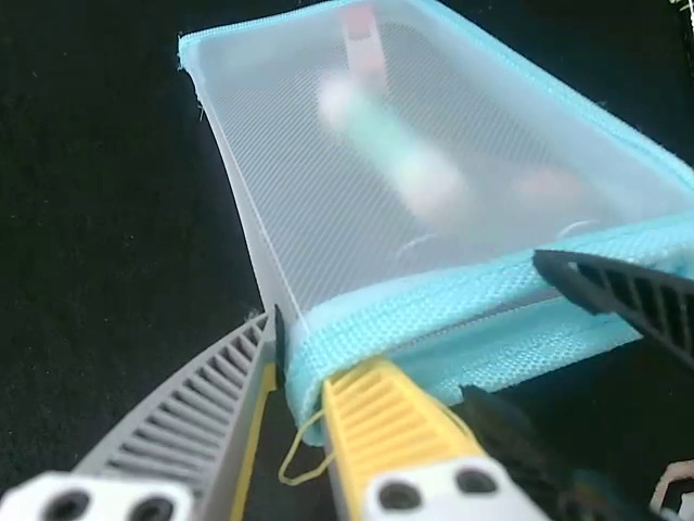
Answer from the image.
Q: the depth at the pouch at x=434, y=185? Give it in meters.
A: 0.221
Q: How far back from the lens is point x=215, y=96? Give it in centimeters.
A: 25.7
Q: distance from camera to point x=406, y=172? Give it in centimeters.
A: 22.6
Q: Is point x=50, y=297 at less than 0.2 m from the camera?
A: no
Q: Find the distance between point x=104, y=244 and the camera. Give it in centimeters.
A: 26.5
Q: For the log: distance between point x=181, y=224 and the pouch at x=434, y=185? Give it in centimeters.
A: 13.6
